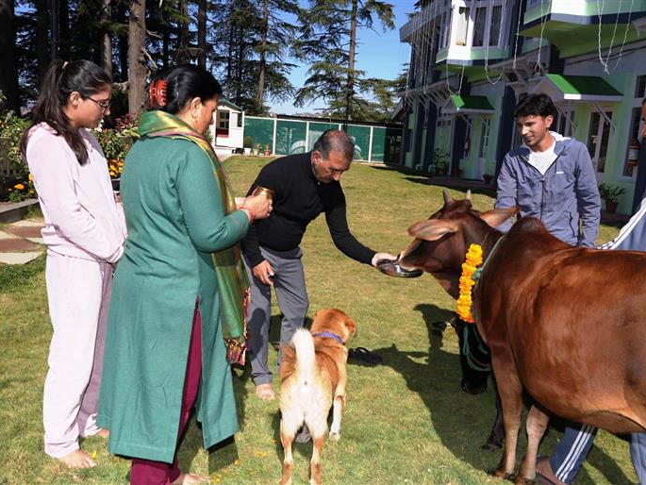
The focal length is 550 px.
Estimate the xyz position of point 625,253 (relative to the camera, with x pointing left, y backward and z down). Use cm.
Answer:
(-156, -281, 6)

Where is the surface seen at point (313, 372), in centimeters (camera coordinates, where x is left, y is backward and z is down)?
(6, -346, 82)

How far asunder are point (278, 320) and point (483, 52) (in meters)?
24.3

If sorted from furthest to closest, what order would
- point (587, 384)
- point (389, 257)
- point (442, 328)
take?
point (442, 328), point (389, 257), point (587, 384)

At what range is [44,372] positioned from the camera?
201 inches

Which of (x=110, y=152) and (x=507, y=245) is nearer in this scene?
(x=507, y=245)

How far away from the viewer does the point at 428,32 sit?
35.0 metres

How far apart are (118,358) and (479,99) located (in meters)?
26.6

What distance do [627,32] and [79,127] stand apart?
1774 cm

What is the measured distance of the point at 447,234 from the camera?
166 inches

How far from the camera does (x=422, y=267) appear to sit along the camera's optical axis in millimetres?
4298

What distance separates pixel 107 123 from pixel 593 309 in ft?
64.6

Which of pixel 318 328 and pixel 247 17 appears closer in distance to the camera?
pixel 318 328

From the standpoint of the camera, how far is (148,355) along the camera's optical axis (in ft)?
9.14

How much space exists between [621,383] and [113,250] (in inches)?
111

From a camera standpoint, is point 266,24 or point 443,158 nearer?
point 443,158

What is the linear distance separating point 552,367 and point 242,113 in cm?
4001

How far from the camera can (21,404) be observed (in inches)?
177

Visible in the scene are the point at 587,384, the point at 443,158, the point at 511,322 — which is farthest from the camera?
the point at 443,158

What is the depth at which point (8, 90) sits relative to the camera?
22.4 meters

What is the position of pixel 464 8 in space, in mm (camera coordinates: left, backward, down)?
(-7458, -28831, -12295)

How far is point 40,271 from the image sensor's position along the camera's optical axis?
8219 mm

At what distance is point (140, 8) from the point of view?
1822 centimetres
